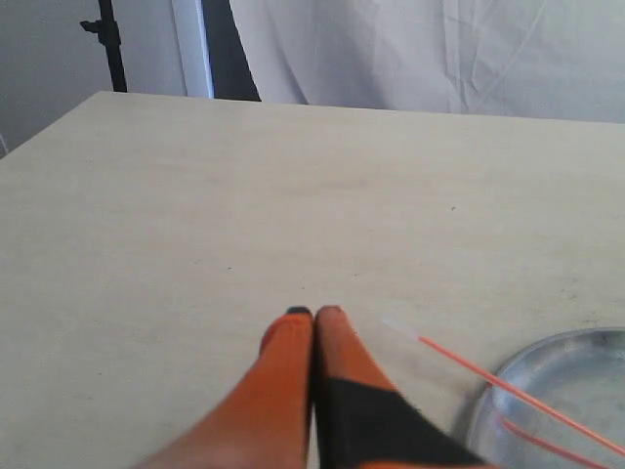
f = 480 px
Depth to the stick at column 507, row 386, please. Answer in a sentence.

The depth at the stick at column 507, row 386 is 29.3 cm.

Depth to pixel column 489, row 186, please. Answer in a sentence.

The depth at pixel column 489, row 186 is 49.7 cm.

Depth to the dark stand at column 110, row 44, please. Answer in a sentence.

The depth at the dark stand at column 110, row 44 is 77.1 cm.

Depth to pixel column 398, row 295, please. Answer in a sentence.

The depth at pixel column 398, row 295 is 36.9 cm.

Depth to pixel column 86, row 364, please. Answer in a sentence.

The depth at pixel column 86, row 364 is 31.7 cm.

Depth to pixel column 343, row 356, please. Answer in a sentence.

The depth at pixel column 343, row 356 is 9.1 cm.

